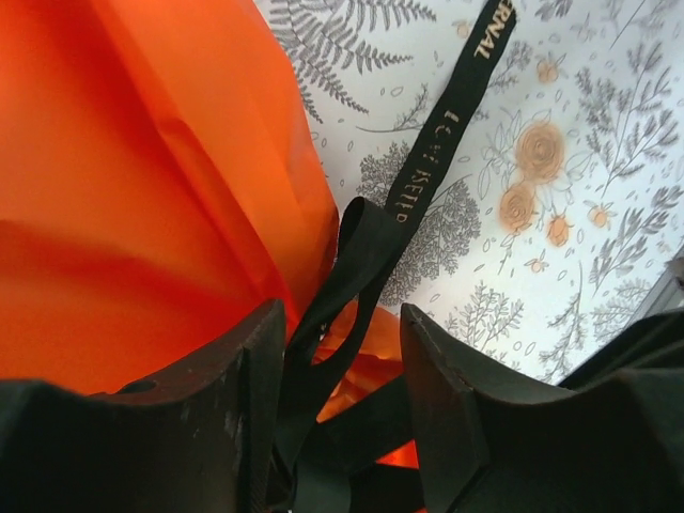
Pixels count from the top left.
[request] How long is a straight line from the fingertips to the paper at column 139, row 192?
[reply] 84mm.
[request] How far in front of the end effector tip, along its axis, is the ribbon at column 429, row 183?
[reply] 112mm.
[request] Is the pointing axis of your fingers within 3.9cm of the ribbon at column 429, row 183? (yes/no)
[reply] No.
